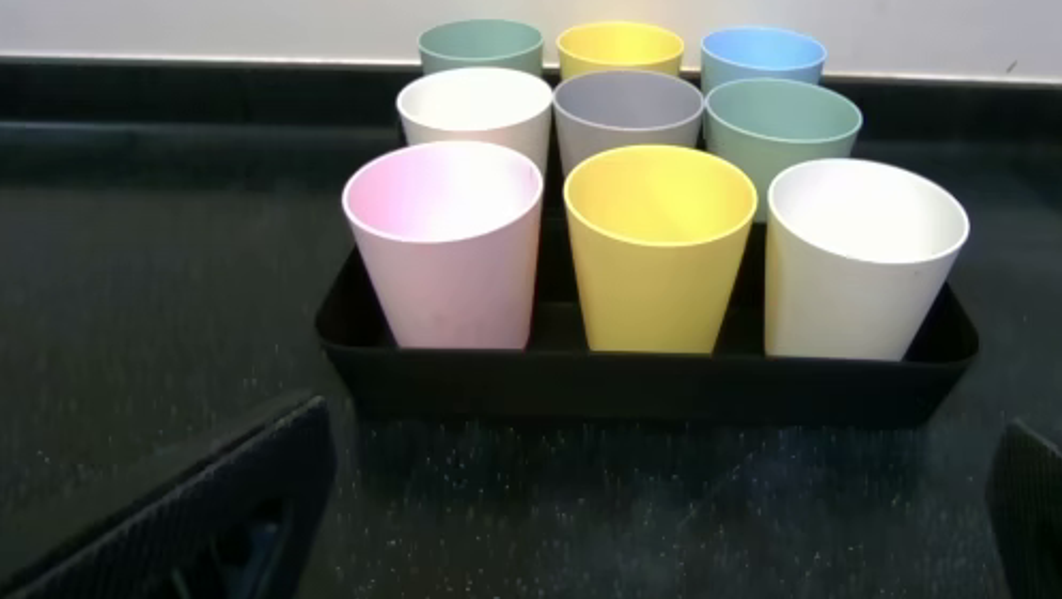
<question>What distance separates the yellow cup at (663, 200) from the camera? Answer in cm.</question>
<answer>30.1 cm</answer>
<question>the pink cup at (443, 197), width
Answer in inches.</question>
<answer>2.5 in</answer>
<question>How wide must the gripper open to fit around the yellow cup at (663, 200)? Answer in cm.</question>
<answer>6.3 cm</answer>
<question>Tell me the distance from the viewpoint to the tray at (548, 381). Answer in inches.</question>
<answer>10.6 in</answer>
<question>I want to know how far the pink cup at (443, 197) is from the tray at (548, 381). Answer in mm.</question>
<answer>90 mm</answer>
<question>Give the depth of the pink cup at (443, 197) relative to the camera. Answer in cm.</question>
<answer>29.4 cm</answer>
